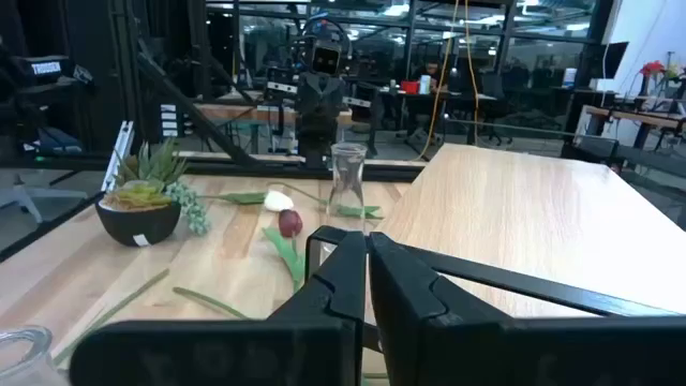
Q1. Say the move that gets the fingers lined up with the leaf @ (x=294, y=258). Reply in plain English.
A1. The move is 70mm left and 181mm down.

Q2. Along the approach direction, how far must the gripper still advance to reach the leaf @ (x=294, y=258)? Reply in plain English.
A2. Around 290mm forward.

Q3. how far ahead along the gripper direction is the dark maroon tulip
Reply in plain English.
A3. 374mm or so.

